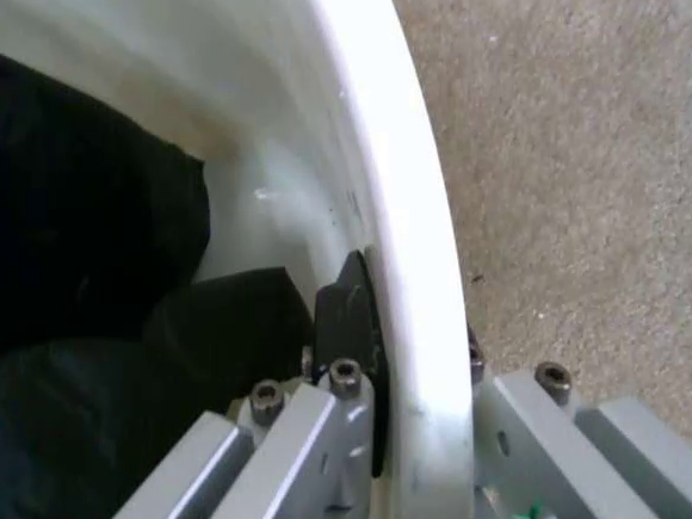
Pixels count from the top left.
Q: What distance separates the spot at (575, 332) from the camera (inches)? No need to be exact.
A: 12 inches.
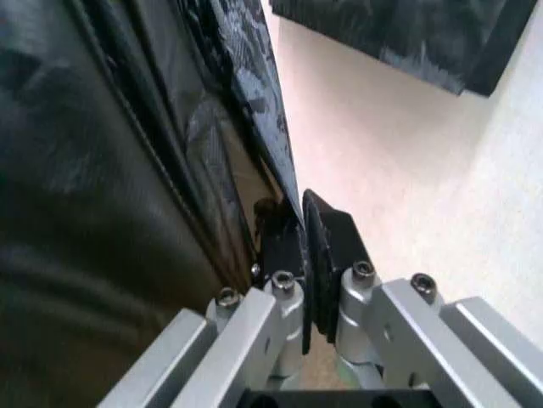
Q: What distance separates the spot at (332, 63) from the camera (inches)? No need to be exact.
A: 16 inches.
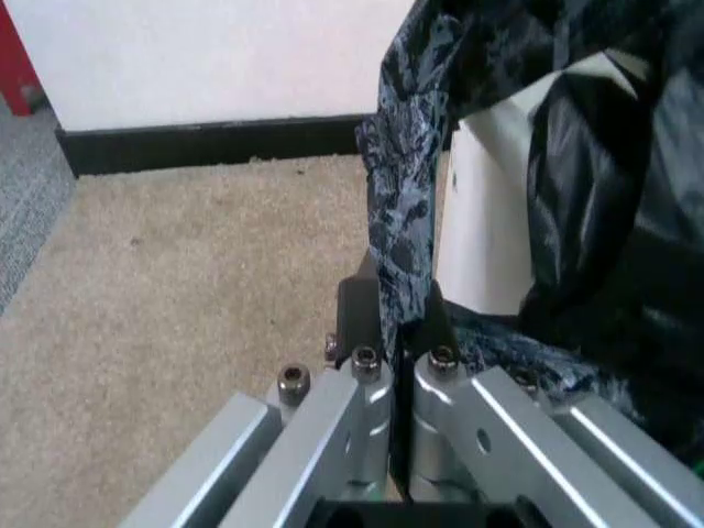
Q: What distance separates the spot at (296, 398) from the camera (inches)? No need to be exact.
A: 3 inches.
